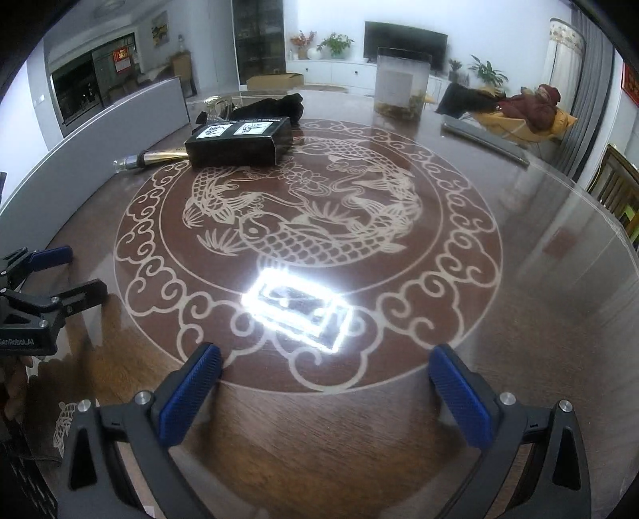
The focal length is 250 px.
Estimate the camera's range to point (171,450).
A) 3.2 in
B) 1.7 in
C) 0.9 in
A
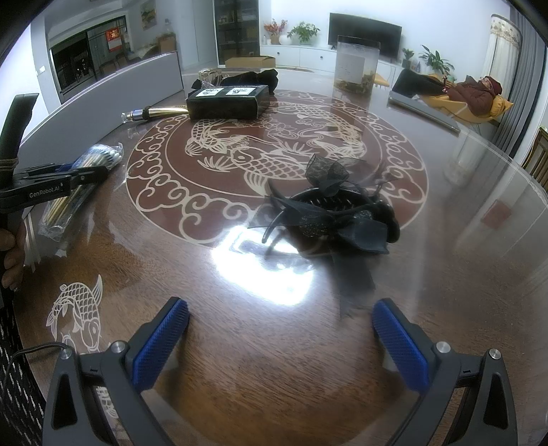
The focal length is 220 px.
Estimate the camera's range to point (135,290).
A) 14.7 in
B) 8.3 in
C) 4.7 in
C
